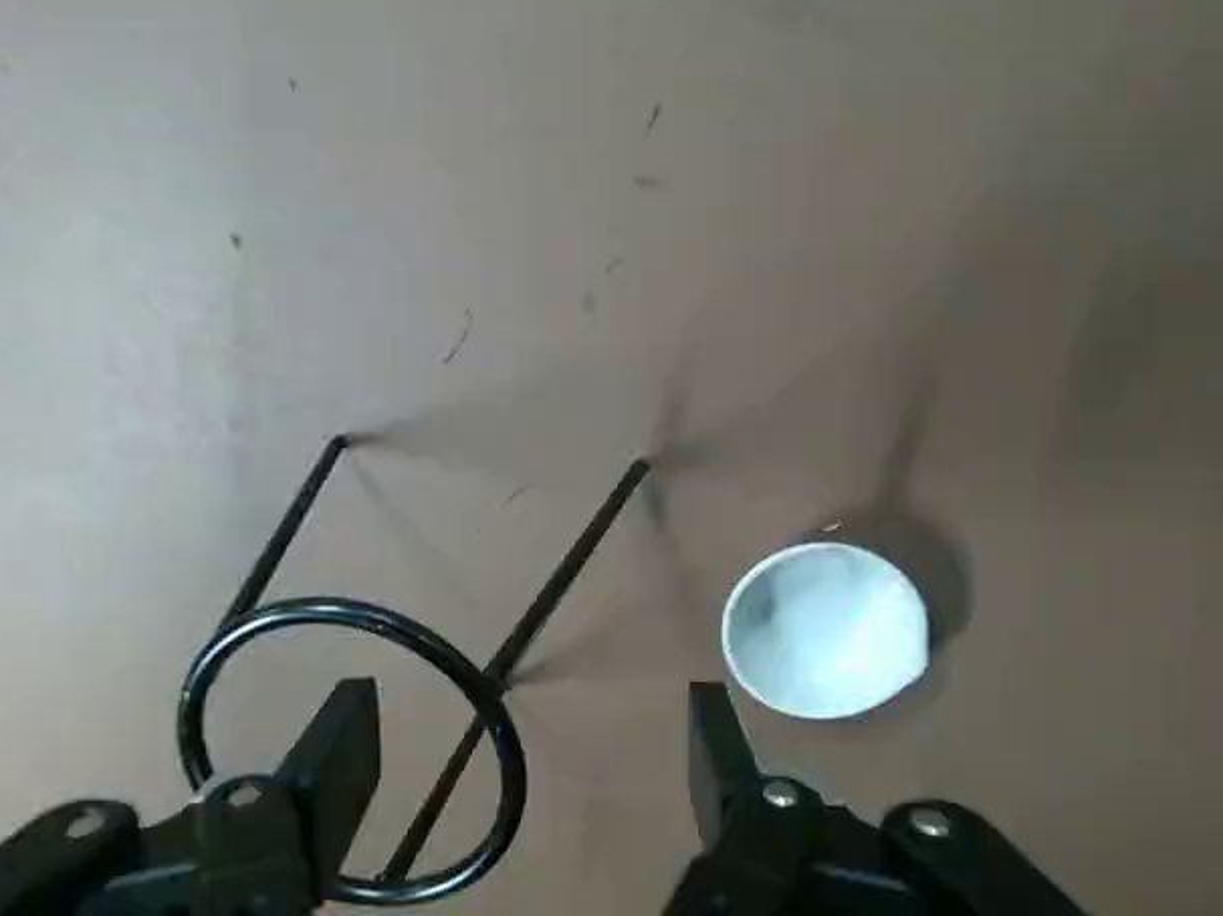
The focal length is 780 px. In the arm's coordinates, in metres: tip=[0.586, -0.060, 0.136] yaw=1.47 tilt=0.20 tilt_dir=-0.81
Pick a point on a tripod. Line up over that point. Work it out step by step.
Tripod: at (366, 725)
Where the gripper would land: (604, 493)
Offset right in the picture ≈ -0.027 m
Offset up in the picture ≈ 0.008 m, ignoring height (the point only appears below the landing spot because of the viewpoint)
Picture right, in the arm's axes = (cos(yaw), sin(yaw)) = (cos(1.47), sin(1.47)) = (0.101, 0.995)
Picture up, in the arm's axes = (-sin(yaw), cos(yaw)) = (-0.995, 0.101)
Move = offset right × picture right + offset up × picture up = -0.027 × (0.101, 0.995) + 0.008 × (-0.995, 0.101) = (-0.011, -0.026) m
Target = tip + move = (0.586, -0.060) + (-0.011, -0.026) = (0.575, -0.086) m
Distance to move = √((-0.011)² + (-0.026)²) = 0.028 m
Already lined up (within 0.02 m)? 0.028 ≥ 0.02, so no
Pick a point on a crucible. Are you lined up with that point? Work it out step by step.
Crucible: at (828, 628)
Where the gripper would land: (604, 493)
Offset right in the picture ≈ 0.079 m
Offset up in the picture ≈ -0.044 m
Picture right, in the arm's axes = (cos(yaw), sin(yaw)) = (cos(1.47), sin(1.47)) = (0.101, 0.995)
Picture up, in the arm's axes = (-sin(yaw), cos(yaw)) = (-0.995, 0.101)
Move = offset right × picture right + offset up × picture up = 0.079 × (0.101, 0.995) + (-0.044) × (-0.995, 0.101) = (0.052, 0.074) m
Target = tip + move = (0.586, -0.060) + (0.052, 0.074) = (0.638, 0.014) m
Distance to move = √(0.052² + 0.074²) = 0.090 m
Lined up (within 0.02 m)? 0.090 ≥ 0.02, so no
